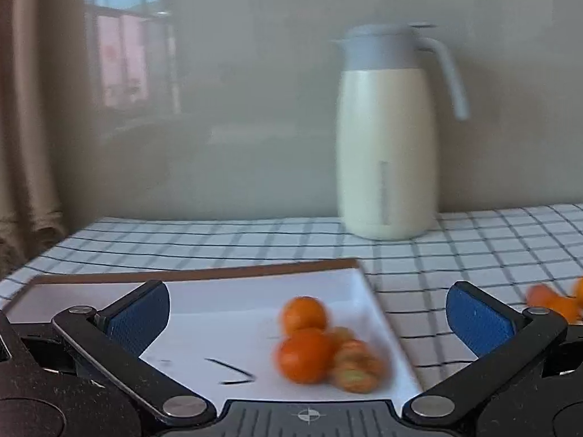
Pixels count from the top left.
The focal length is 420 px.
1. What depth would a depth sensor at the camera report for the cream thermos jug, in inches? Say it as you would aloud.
Twenty inches
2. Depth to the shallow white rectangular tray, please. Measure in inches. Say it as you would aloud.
Thirteen inches
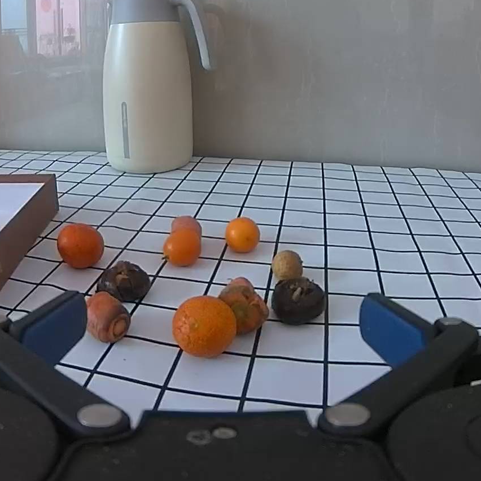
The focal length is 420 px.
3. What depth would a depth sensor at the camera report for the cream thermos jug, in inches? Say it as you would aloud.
Twenty-two inches
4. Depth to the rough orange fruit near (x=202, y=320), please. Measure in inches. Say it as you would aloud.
Ten inches
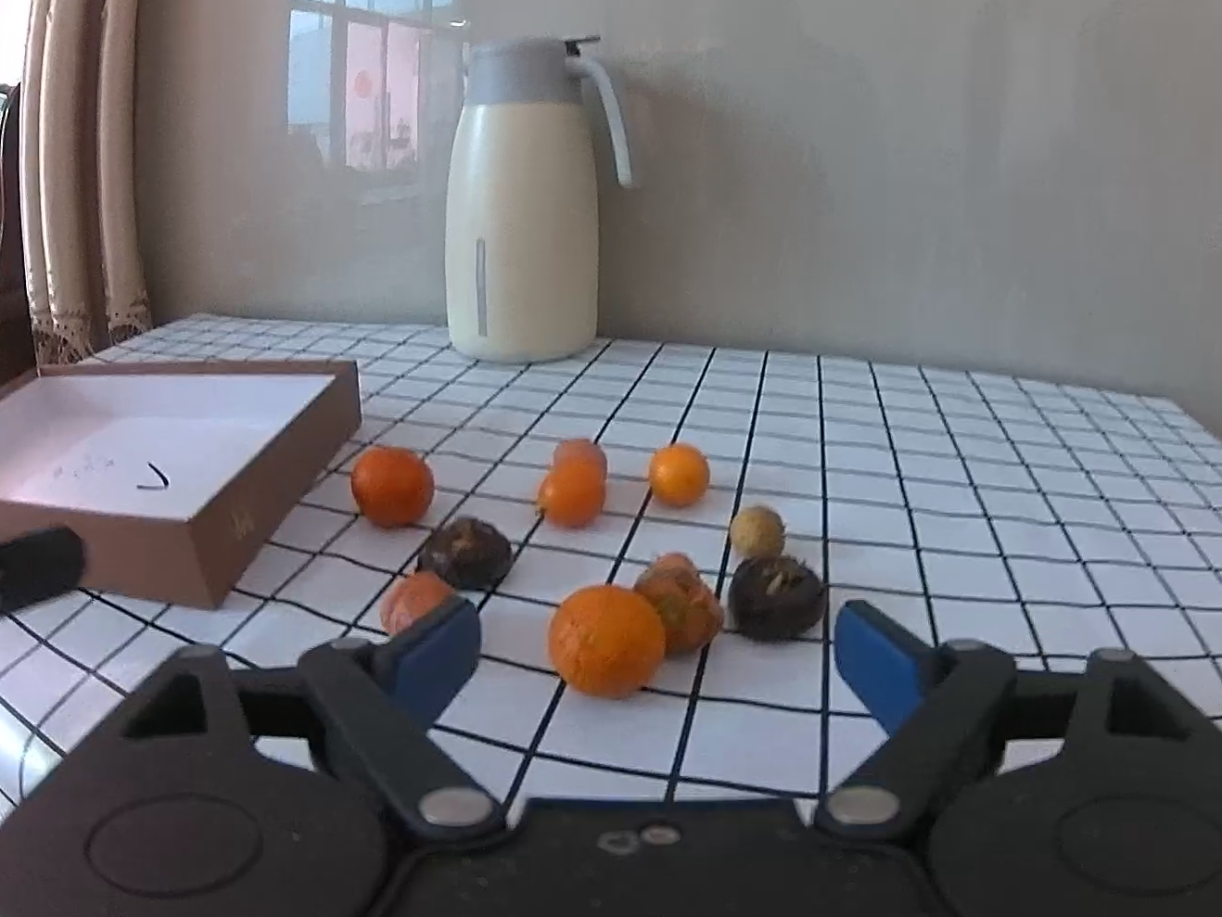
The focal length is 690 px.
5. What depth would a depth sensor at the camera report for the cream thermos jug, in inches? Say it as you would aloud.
Twenty inches
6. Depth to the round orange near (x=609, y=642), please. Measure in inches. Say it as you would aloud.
Nine inches
